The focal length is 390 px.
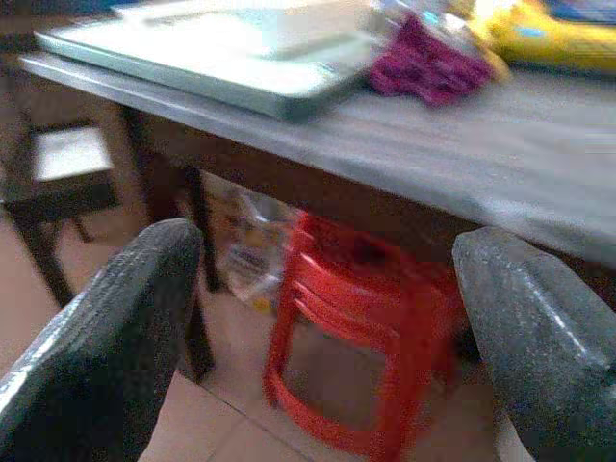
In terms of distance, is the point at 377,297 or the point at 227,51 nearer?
the point at 227,51

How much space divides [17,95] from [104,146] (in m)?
0.62

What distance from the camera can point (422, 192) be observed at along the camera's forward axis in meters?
0.27

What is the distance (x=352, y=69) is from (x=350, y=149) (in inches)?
4.40

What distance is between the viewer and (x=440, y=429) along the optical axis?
2.671 ft

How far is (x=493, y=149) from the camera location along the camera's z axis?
0.30 m

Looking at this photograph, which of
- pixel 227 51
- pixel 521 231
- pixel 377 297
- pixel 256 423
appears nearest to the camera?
pixel 521 231

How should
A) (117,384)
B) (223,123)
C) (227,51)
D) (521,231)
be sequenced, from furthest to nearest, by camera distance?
(227,51), (223,123), (521,231), (117,384)

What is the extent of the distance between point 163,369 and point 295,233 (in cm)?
55.6

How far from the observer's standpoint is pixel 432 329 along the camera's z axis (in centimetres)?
52.8

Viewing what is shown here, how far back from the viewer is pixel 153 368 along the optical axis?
0.229 feet

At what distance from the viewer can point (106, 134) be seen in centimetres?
49.5

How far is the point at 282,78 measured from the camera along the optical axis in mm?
336

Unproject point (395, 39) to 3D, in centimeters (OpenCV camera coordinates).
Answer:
(9.0, -19.3, 40.4)

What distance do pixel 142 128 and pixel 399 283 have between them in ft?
1.24

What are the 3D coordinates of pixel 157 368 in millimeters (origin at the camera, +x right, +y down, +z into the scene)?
(-28, 26, 71)

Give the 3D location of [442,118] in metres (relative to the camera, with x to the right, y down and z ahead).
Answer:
(0.118, -0.094, 0.343)

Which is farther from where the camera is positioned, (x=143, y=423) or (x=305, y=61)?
(x=305, y=61)

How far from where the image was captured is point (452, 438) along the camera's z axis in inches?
31.60

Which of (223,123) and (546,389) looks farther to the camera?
(223,123)

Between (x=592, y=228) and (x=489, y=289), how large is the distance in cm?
19.1

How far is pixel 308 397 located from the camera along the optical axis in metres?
0.86

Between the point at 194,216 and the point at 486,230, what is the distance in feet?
2.88
